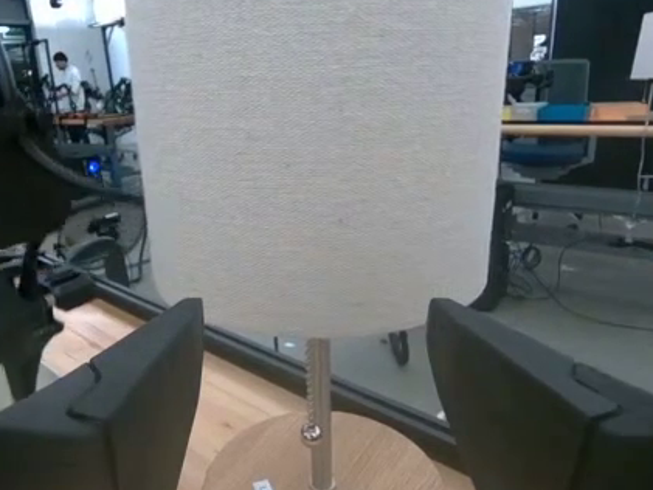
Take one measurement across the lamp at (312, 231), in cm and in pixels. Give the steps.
Physical size ≈ 13.4 cm
Endpoints: (149, 231), (489, 231)
Size in pixels = 489 - 149 = 340 px
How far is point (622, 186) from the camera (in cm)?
209.9
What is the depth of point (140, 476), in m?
0.067
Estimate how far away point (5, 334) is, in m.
0.277
